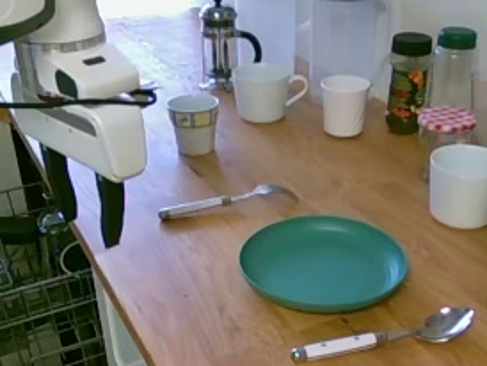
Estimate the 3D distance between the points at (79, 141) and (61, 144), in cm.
4.1
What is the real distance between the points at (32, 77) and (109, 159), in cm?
10.6
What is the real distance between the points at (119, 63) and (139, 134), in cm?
6.9
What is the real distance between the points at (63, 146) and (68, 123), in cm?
3.3
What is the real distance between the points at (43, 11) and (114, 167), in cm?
14.7
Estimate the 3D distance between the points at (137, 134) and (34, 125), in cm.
15.5
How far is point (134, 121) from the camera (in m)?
0.653
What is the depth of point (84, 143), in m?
0.678
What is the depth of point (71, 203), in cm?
79.7
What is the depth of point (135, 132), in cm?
65.7
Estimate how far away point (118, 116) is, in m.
0.641
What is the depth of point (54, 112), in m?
0.705
